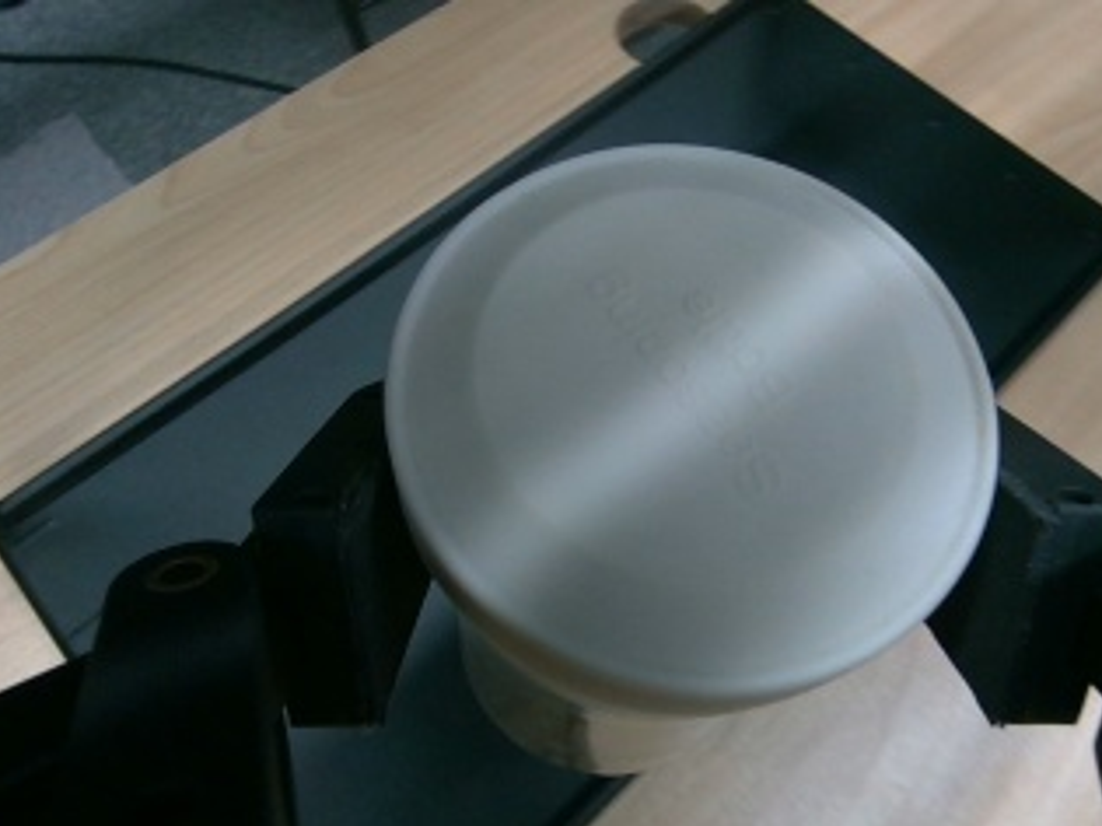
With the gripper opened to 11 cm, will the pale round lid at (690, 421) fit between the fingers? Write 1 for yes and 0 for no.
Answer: 1
